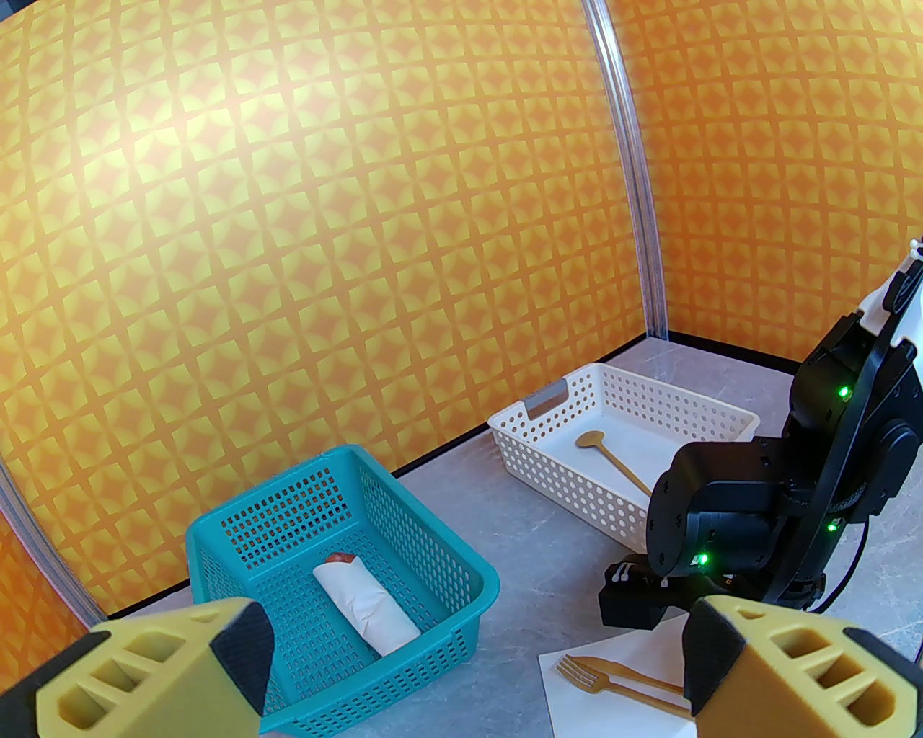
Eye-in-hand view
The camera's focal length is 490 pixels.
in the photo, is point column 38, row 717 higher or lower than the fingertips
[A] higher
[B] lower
[B] lower
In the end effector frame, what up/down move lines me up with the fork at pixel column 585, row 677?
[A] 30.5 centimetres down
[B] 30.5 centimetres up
[A] 30.5 centimetres down
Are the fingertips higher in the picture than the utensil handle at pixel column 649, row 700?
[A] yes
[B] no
[A] yes
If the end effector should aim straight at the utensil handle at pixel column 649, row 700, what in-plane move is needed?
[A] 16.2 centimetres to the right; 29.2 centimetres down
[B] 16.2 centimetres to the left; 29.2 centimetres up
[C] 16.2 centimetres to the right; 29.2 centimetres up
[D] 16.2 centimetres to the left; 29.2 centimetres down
[A] 16.2 centimetres to the right; 29.2 centimetres down
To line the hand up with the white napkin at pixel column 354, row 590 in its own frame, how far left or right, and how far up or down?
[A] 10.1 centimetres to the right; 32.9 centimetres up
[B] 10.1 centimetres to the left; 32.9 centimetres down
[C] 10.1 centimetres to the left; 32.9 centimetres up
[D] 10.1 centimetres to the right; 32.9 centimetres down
[B] 10.1 centimetres to the left; 32.9 centimetres down
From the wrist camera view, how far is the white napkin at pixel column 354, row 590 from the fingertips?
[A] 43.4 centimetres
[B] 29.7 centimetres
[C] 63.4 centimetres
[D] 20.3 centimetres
[A] 43.4 centimetres
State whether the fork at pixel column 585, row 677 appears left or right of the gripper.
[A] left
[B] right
[B] right
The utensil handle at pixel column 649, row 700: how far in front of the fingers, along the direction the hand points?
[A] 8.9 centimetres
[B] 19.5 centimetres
[A] 8.9 centimetres
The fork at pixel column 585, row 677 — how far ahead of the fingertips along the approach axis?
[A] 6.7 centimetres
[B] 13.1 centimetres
[B] 13.1 centimetres
